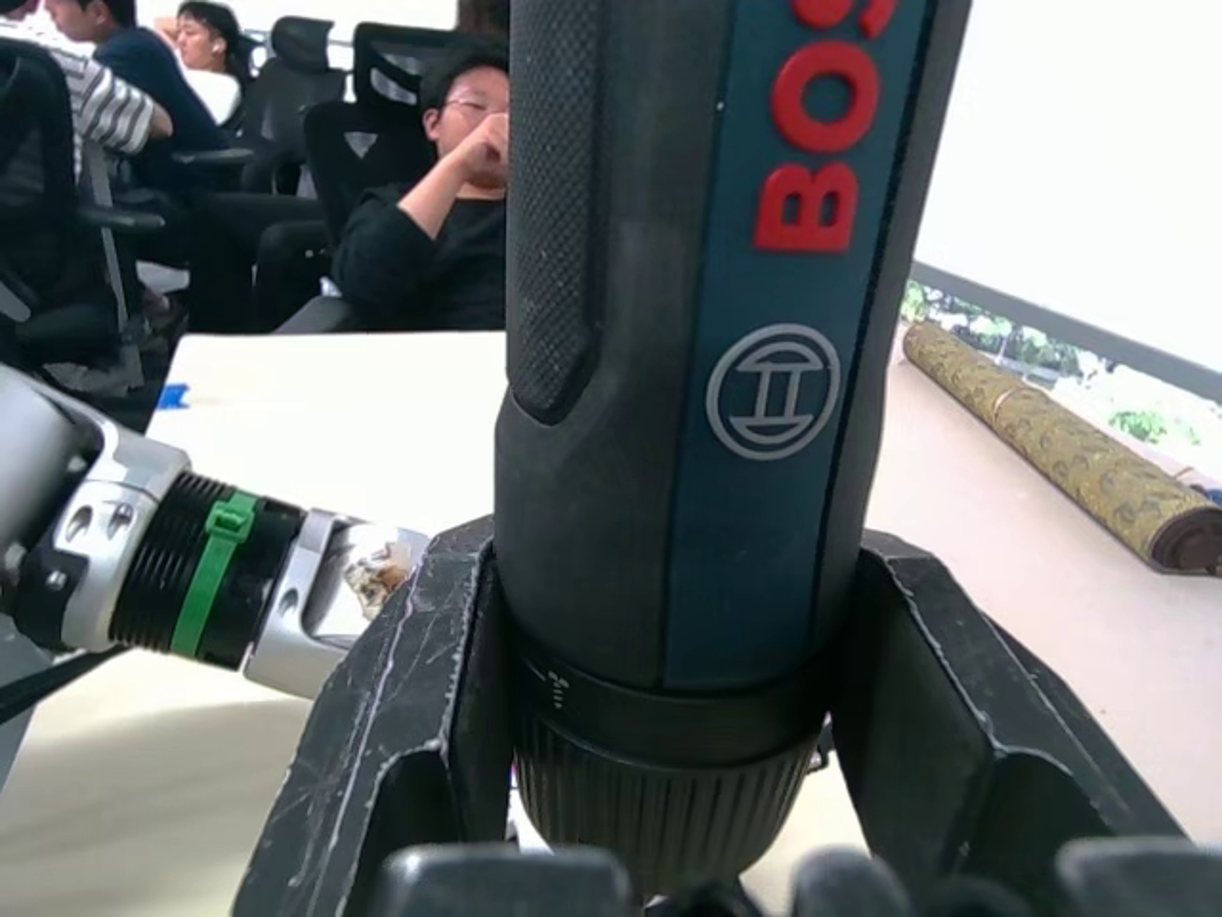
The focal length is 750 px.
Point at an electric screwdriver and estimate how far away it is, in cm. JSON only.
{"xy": [722, 170], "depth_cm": 5.5}
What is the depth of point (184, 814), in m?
0.257
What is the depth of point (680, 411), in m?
0.060
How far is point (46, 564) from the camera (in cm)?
19.3
